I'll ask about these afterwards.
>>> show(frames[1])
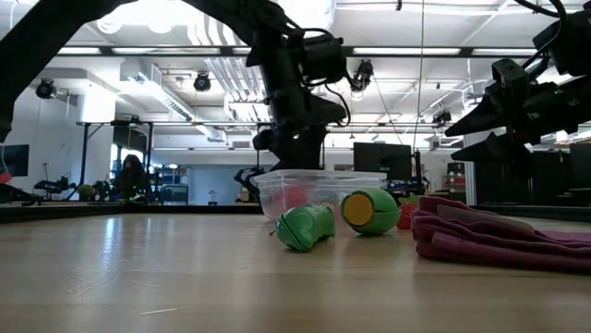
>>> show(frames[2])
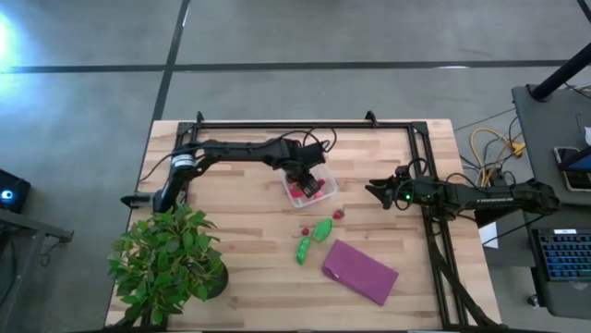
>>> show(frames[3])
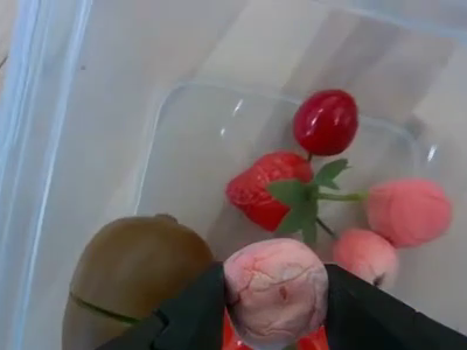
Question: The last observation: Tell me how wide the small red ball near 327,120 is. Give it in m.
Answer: 0.025 metres

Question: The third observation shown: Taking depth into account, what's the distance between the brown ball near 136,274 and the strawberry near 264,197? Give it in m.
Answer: 0.057 metres

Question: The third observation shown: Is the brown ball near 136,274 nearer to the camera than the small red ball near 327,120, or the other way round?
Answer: The brown ball

